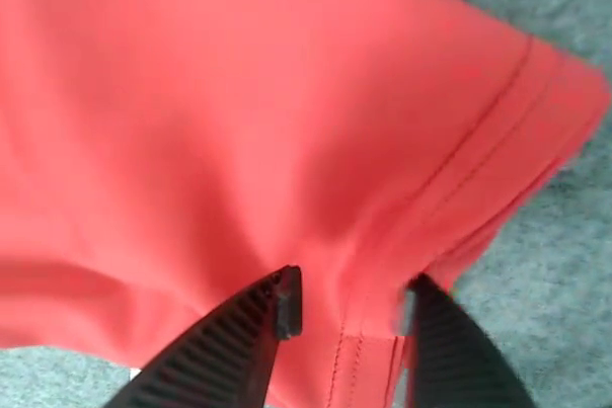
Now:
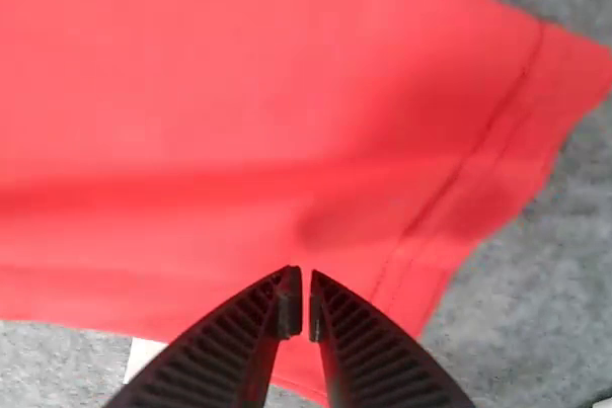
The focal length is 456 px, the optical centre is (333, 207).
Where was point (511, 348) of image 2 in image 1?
[555, 338]
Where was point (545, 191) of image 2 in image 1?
[584, 162]
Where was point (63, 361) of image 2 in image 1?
[82, 378]
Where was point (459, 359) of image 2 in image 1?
hidden
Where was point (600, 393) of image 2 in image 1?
out of view
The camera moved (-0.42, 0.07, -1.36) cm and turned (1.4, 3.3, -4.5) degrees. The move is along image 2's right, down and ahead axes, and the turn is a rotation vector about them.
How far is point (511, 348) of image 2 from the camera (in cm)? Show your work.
Same point in image 1: (555, 338)
Lens distortion: small
Corrected for the turn = (555, 338) rotated by (-1.4, -3.3, 4.5) degrees = (514, 362)
Shift in y = 362 − 348 = 14 px
Pixels from centre = 362 − 207 = 155 px
Depth = (focal length × move down − pixels from centre × move ahead) / shift = (456 × 0.07 − 155 × (-1.36)) / 14 = (31.92 − (-210.8)) / 14 = 242.72 / 14 = 17.3 cm
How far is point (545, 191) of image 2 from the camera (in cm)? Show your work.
Same point in image 1: (584, 162)
Lens distortion: small
Corrected for the turn = (584, 162) rotated by (-1.4, -3.3, 4.5) degrees = (553, 193)
Shift in x = 553 − 545 = 8 px, too small to triangulate
Depth by eye ≈ 13.5 cm
